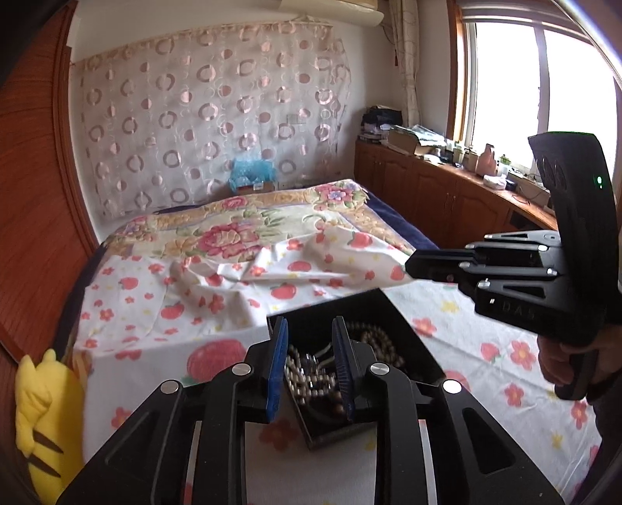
From the spot at pixel x=431, y=91, how far is the spot at pixel x=130, y=372? Use m. Answer: approximately 2.37 m
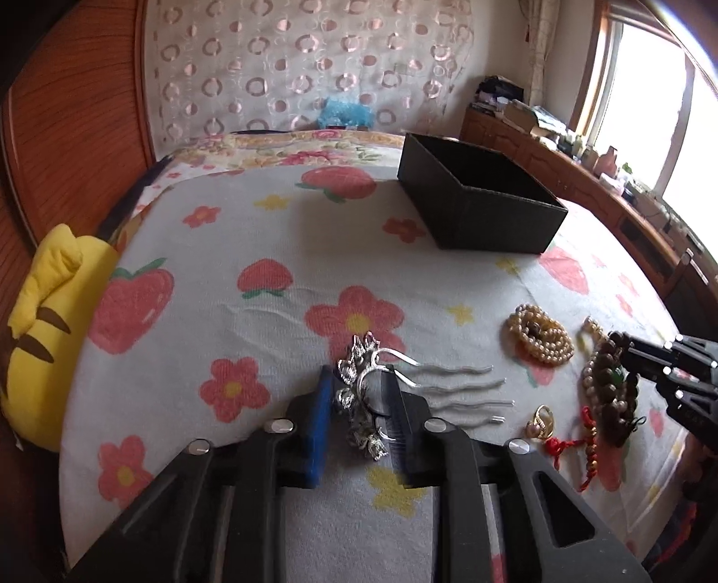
From the spot at pixel x=521, y=156, how far is the spot at pixel x=554, y=393? Use m. Answer: approximately 1.85 m
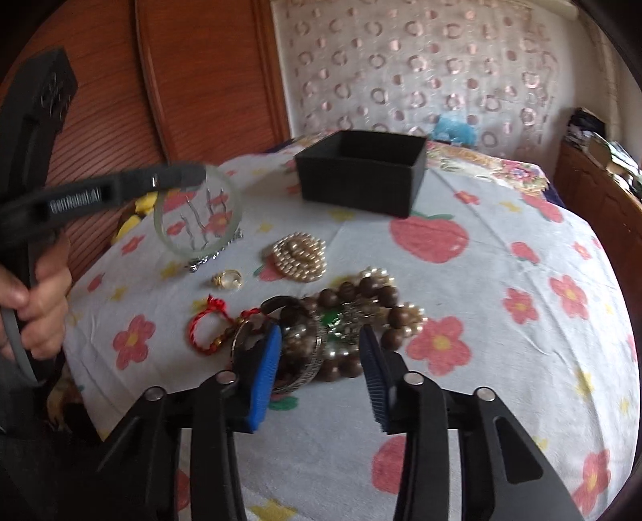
From the spot at pixel x=409, y=87, how far is the spot at pixel x=170, y=178? Use m. Answer: approximately 2.12 m
